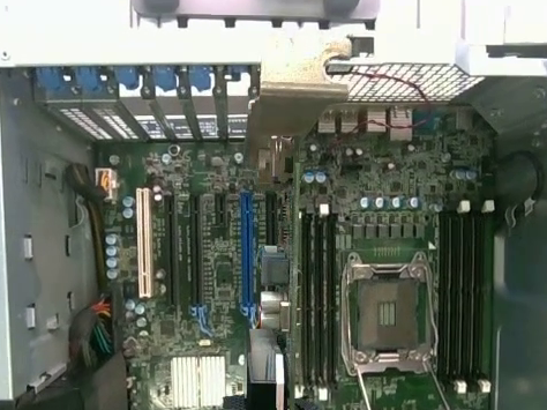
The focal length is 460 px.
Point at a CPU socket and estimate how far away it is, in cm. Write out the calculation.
Position in the image: (388, 321)
Edge pixels: (386, 263), (390, 366)
Span in the image = √((390 − 386)² + (366 − 263)²) = 103 px
Real span ≈ 8.5 cm
Depth = focal length × real span / span in the image = 460 × 8.5 / 103 = 38.0 cm
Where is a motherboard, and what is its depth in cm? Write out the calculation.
Position in the image: (357, 255)
Edge pixels: (121, 293), (490, 287)
Span in the image = √((490 − 121)² + (293 − 287)²) = 369 px
Real span ≈ 30.6 cm
Depth = focal length × real span / span in the image = 460 × 30.6 / 369 = 38.1 cm
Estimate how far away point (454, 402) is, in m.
0.386
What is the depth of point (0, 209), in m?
0.223
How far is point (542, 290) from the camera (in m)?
0.320
